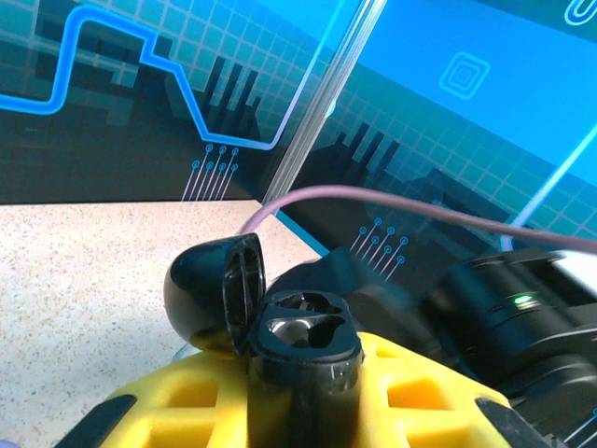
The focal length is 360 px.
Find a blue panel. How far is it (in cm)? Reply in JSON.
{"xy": [438, 149], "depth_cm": 75.4}
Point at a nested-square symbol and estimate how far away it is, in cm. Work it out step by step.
Position in the image: (465, 72)
Edges: (449, 66), (480, 84)
Apparent size = √((480 - 449)² + (84 - 66)²) = 36 px
Real size ≈ 7.3 cm
Depth = focal length · real size / apparent size = 360 · 7.3 / 36 = 73.0 cm
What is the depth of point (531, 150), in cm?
66.0
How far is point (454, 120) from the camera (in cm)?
73.2
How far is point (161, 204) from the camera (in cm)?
71.2
